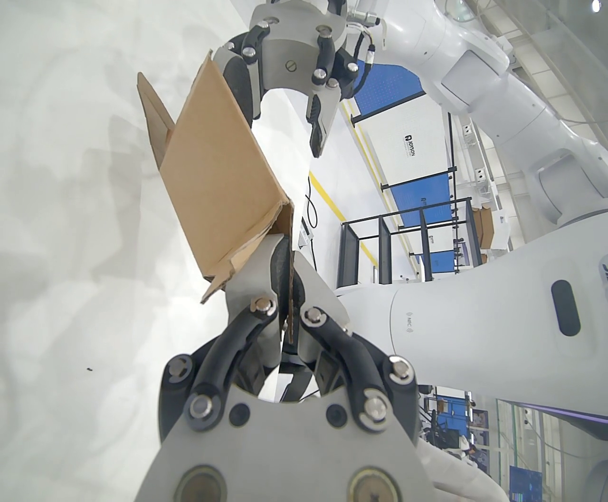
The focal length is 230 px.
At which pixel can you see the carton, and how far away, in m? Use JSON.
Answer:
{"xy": [218, 181], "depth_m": 0.129}

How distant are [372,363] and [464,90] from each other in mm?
440

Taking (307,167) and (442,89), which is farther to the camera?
(307,167)

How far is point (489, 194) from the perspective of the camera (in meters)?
3.92

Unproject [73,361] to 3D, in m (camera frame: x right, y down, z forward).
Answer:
(-0.176, 0.086, 0.172)

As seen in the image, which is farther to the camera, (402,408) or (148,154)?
(148,154)

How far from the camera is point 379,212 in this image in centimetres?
353.7

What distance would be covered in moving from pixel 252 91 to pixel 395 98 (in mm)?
3428

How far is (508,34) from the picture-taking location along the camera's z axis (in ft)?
11.23

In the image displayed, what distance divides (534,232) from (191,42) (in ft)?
18.32

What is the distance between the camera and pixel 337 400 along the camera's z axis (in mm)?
61

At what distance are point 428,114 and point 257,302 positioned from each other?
12.351 feet

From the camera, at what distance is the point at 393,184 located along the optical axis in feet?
12.19

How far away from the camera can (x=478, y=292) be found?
368mm

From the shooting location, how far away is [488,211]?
5.196 ft

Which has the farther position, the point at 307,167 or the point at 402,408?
the point at 307,167

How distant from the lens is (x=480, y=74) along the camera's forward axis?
29.7 centimetres

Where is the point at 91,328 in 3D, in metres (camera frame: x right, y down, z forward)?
(-0.171, 0.063, 0.186)
